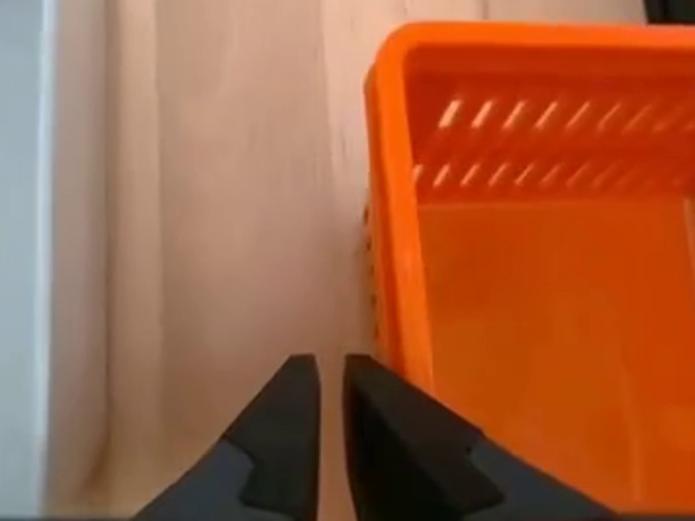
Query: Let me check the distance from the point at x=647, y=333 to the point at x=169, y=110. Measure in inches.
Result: 5.1 inches.
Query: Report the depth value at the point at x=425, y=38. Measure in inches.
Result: 4.1 inches.
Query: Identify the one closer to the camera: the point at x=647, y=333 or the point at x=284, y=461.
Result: The point at x=284, y=461.
